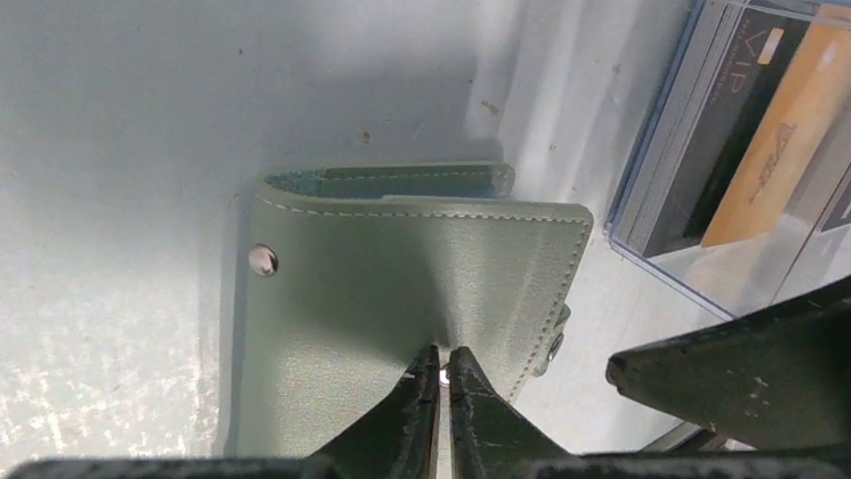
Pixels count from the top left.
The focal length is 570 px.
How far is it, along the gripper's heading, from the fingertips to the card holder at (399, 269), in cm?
About 0.6 centimeters

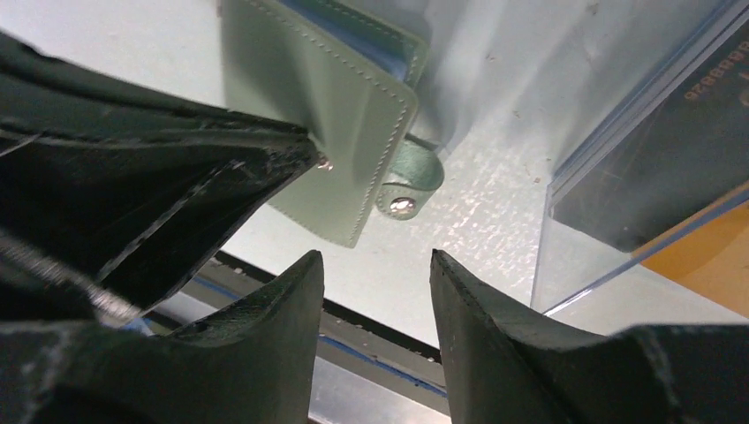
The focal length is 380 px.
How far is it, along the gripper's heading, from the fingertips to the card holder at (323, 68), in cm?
About 3.3 centimeters

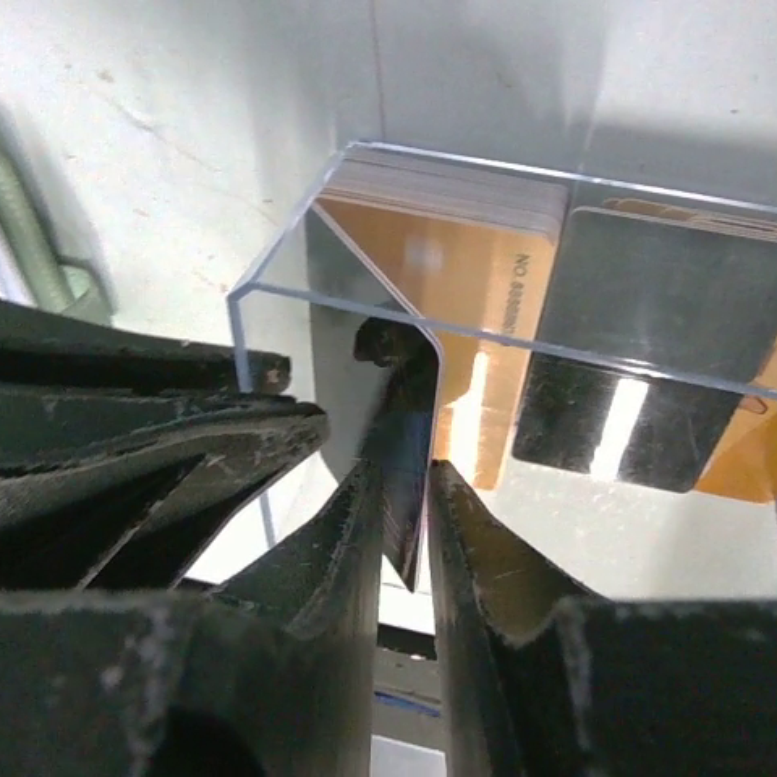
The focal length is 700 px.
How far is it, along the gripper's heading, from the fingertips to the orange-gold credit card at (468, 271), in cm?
About 3.6 centimeters

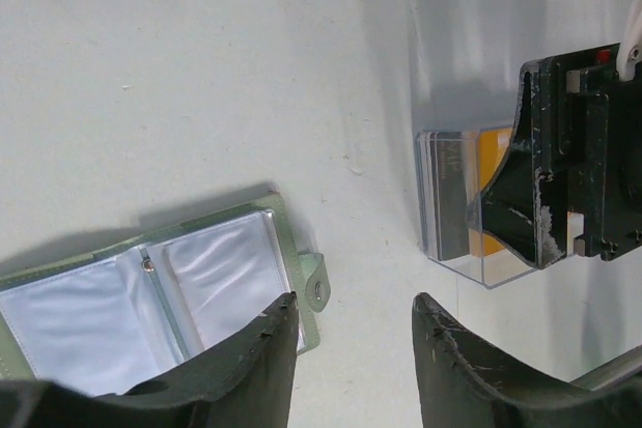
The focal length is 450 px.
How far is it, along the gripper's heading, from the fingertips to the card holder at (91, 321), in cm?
About 3.6 centimeters

